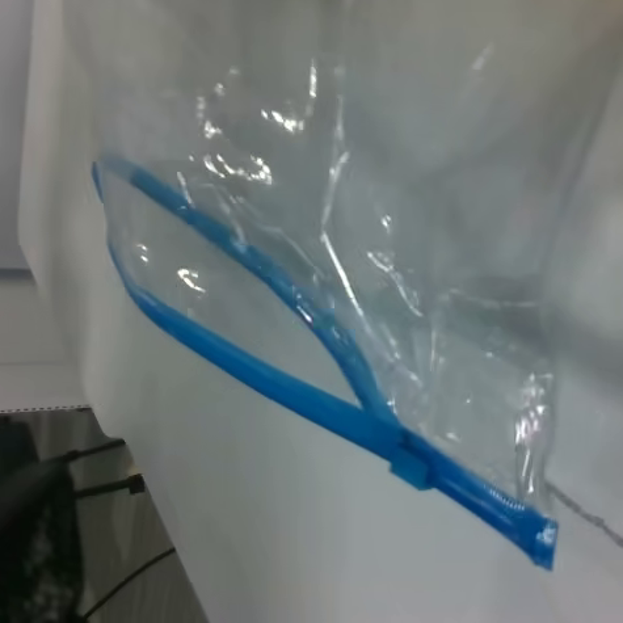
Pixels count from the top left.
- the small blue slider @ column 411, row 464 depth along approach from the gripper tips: 6 cm
